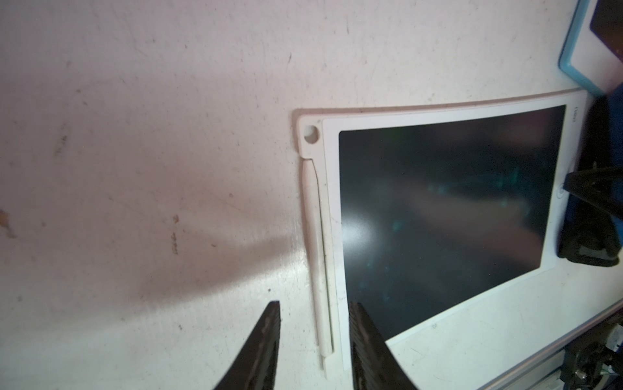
The white stylus at (x=313, y=236) lies ahead of the gripper tips, along the gripper axis, by 3.8 cm.
Before approaching the white stylus at (x=313, y=236), the arm must first move 0.1 cm right and 1.1 cm up.
